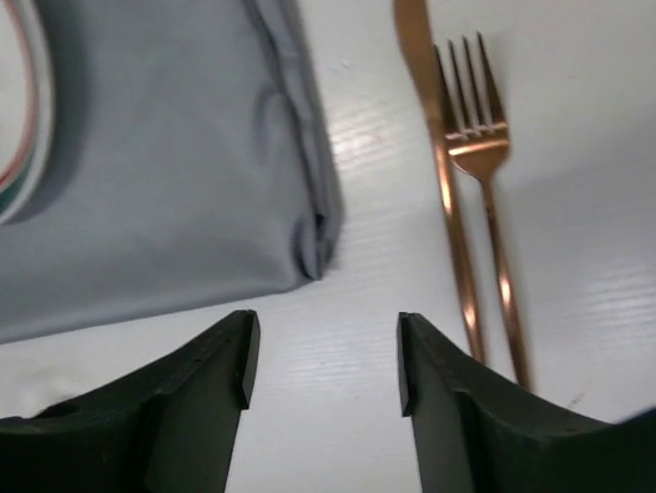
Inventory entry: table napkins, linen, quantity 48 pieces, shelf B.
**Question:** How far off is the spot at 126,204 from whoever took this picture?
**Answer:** Approximately 11.4 in

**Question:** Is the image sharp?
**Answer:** No, it looks somewhat soft and blurry.

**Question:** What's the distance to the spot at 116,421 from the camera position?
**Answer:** Approximately 2.8 in

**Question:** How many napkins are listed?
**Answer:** 48 pieces

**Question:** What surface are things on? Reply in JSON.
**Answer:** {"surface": "white tabletop"}

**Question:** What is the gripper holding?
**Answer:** The gripper is open and isn't holding anything.

